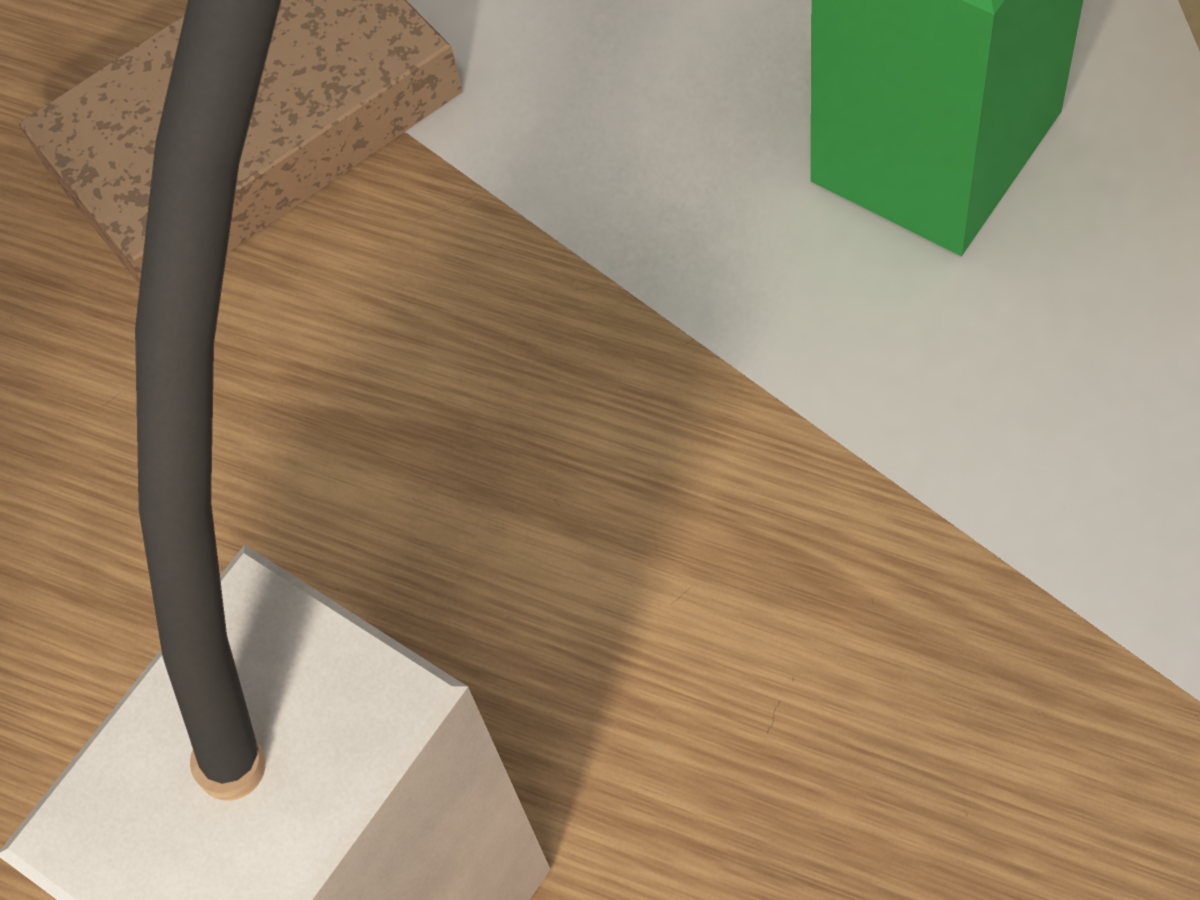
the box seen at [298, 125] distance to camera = 0.58 meters.
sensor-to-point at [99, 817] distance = 0.37 meters.
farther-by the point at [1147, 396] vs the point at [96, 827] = 0.17 meters.
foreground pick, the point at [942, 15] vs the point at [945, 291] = The point at [942, 15].
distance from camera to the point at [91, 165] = 0.58 meters.
